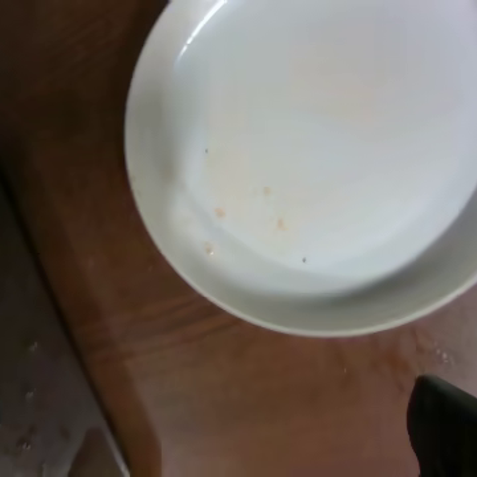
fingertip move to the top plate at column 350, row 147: Right by 7.5 cm, then up by 2.2 cm, then forward by 14.5 cm
